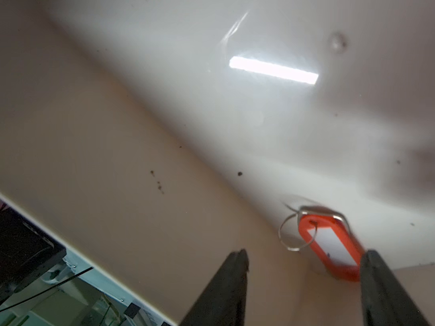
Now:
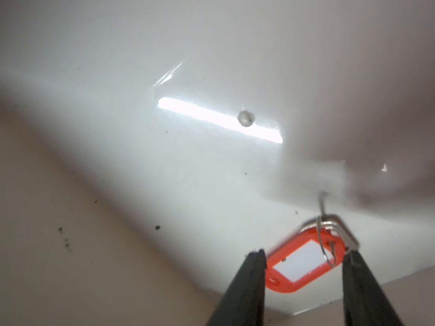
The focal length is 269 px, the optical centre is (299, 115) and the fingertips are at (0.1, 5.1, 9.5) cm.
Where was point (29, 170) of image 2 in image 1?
[119, 119]
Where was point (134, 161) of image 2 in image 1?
[212, 105]
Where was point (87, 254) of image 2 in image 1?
[178, 198]
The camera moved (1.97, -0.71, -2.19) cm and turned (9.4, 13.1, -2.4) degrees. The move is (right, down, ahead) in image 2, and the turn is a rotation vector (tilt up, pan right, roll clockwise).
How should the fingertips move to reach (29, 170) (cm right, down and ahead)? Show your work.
In image 1: (119, 119)
Lens distortion: small, but non-square pixels can throw off triangulation
Estimated depth ~ 11.4 cm
Right of the camera = (x - centre x) * depth / focal length = (29 - 299) * 11.4 / 269 = -11.4 cm
Down from the camera = (y - centre y) * depth / focal length = (170 - 115) * 11.4 / 269 = 2.3 cm
From the fingertips = (right, down, depth) - fingertips = (-11.4, 2.3, 11.4) - (0.1, 5.1, 9.5) = (-11.5, -2.8, 1.9) cm
Is that point where the fingertips would close? no
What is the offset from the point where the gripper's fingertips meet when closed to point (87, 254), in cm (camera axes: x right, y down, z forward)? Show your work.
In image 1: (178, 198)
Lens distortion: small, but non-square pixels can throw off triangulation
Estimated depth ~ 11.7 cm
Right of the camera ~ -9.3 cm
Down from the camera ~ 5.7 cm
From the fingertips = (right, down, depth) - fingertips = (-9.3, 5.7, 11.7) - (0.1, 5.1, 9.5) = (-9.4, 0.6, 2.2) cm
Is that point where the fingertips would close? no
